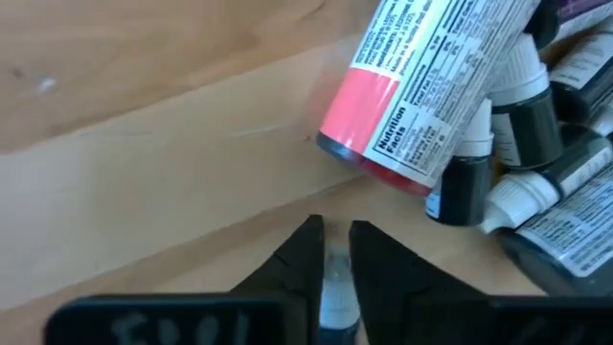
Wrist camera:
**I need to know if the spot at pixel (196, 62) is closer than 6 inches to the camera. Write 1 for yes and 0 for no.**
1

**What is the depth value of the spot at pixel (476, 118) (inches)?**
Close to 3.7 inches.

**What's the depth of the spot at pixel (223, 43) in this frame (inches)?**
That's 3.4 inches.

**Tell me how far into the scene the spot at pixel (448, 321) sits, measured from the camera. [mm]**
It's 46 millimeters away.

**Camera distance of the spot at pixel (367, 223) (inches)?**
Around 3.9 inches.

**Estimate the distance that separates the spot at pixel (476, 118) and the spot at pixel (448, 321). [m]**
My estimate is 0.067 meters.

